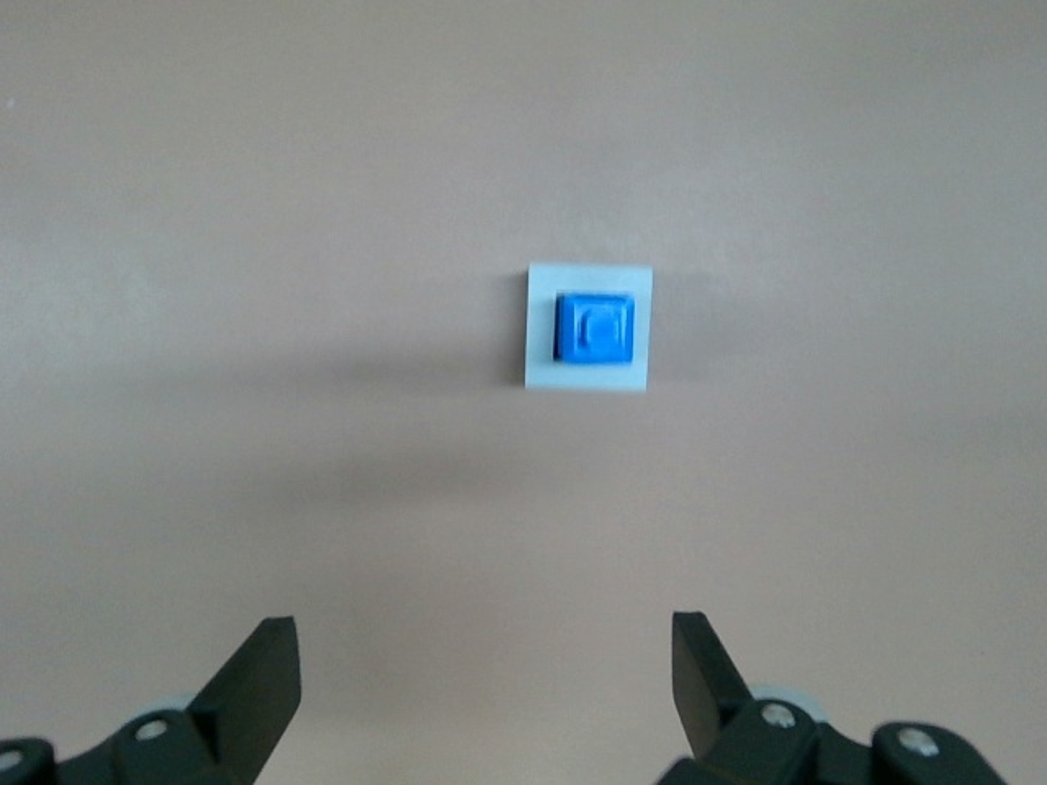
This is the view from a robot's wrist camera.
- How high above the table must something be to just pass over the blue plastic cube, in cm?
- 12 centimetres
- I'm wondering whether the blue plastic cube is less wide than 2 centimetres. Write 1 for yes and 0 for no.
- 0
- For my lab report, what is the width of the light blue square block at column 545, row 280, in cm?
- 9 centimetres
